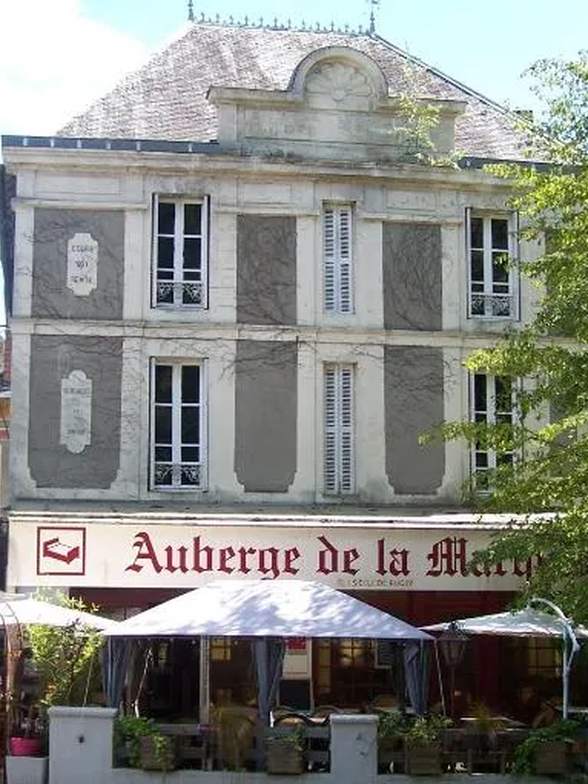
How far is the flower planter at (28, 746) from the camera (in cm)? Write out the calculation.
Edge pixels: (8, 749), (43, 749)
Physical size ≈ 38.4 cm
Size in the image = 43 − 8 = 35 px
Focal length ≈ 1260 px
Distance from the camera = focal length × physical size / size in the image = 1260 × 38.4 / 35 = 1382.4 cm
